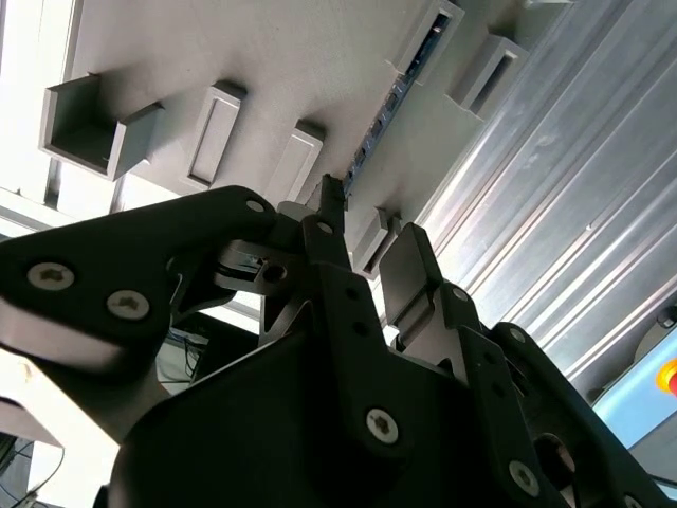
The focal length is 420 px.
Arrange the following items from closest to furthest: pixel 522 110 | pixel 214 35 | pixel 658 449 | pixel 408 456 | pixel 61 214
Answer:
pixel 408 456 → pixel 214 35 → pixel 522 110 → pixel 61 214 → pixel 658 449

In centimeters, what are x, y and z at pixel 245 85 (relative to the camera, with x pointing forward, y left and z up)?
(22.2, 4.9, 8.8)

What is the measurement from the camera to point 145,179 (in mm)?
254

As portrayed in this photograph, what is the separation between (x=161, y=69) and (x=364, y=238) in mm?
147

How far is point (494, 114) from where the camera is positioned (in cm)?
23.1

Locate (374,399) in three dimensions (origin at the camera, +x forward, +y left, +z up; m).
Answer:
(0.070, -0.006, -0.025)

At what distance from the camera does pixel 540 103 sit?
0.23 m

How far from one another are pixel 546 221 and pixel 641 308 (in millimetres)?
109

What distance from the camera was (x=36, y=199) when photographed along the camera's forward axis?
27.0cm

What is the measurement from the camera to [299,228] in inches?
4.66

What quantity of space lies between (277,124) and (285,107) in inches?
0.41

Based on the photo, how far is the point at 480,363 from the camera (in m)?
0.09

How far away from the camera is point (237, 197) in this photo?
0.11 meters

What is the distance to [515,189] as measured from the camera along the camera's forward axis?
255mm

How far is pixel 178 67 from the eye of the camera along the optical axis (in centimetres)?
21.9

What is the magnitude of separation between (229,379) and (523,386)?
79 mm

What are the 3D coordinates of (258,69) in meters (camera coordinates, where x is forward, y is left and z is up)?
(0.218, 0.041, 0.095)

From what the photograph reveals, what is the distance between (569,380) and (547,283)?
10.4 centimetres

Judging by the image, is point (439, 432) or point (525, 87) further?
point (525, 87)

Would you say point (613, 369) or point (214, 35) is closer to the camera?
point (214, 35)

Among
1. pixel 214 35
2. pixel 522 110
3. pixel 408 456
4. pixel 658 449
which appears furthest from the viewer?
pixel 658 449

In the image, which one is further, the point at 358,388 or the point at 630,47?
the point at 630,47

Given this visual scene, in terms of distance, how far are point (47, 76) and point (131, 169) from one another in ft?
0.21
